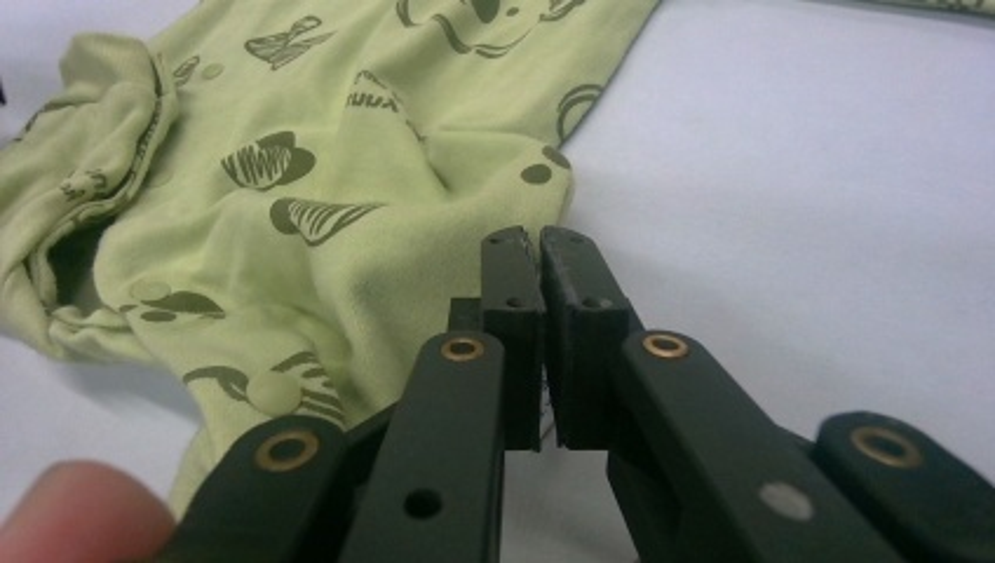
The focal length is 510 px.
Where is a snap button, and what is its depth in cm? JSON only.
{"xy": [275, 392], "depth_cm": 10.3}
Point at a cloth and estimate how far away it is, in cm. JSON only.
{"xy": [264, 174], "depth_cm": 17.2}
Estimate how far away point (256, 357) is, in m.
0.11
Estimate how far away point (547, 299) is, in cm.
9.3
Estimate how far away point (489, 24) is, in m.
0.20
